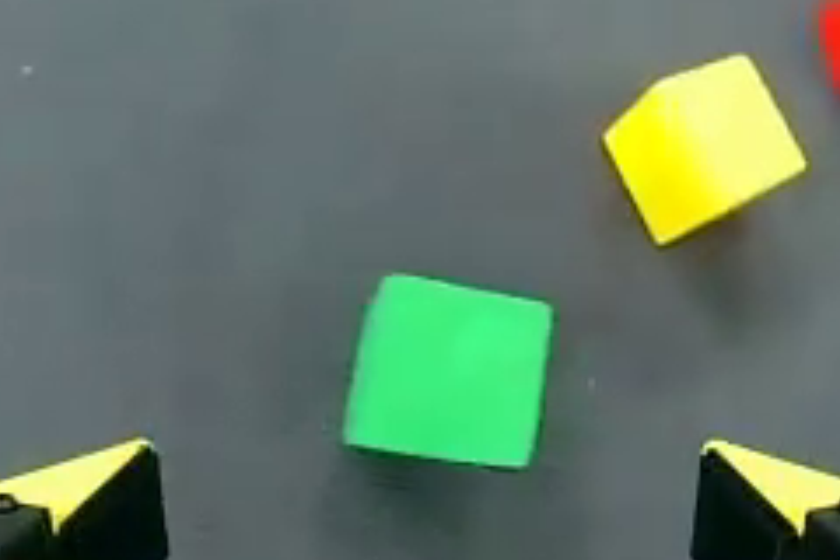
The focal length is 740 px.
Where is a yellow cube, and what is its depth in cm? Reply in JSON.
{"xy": [701, 141], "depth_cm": 15.0}
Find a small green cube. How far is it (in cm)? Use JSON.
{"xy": [446, 386], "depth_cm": 12.1}
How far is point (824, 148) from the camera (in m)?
0.198
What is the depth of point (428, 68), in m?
0.175
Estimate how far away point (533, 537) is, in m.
0.144
